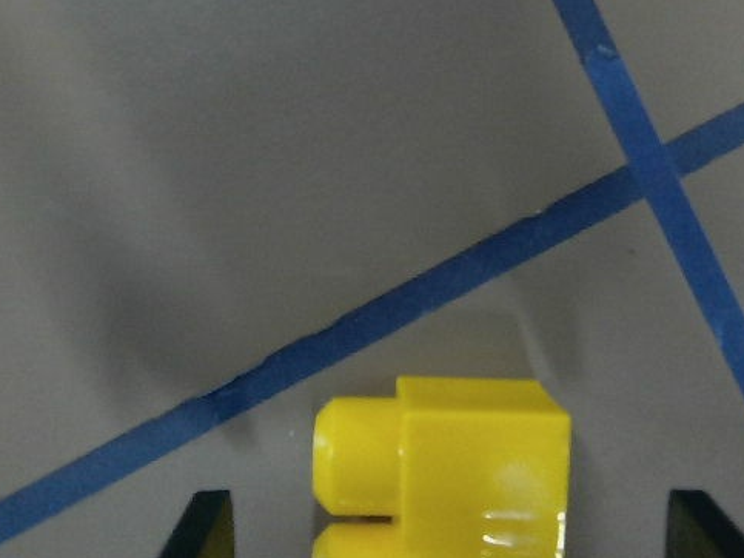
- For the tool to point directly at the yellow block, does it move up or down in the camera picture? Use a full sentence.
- As shown by the wrist cam, the gripper reaches the yellow block in aim by moving up.
